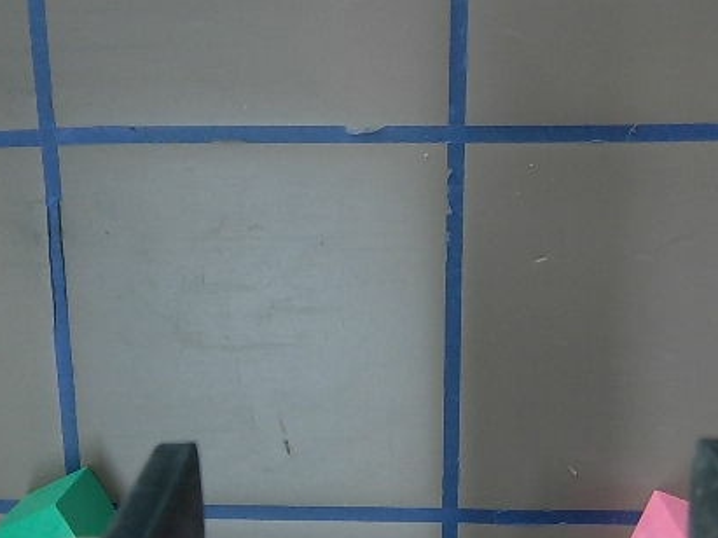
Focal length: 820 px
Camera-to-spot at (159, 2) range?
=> Approximately 46.0 centimeters.
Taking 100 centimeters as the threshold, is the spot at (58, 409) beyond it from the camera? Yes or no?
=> No
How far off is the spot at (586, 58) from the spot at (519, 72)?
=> 3.7 centimeters
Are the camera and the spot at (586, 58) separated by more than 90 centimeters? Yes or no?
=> No
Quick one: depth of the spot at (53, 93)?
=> 47.5 centimeters or so.
